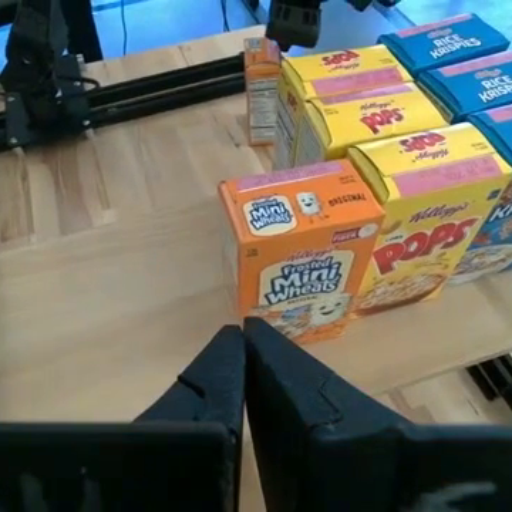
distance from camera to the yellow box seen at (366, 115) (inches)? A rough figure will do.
I'd estimate 10 inches.
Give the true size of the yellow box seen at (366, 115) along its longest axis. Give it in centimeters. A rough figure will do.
Looks like 8 centimeters.
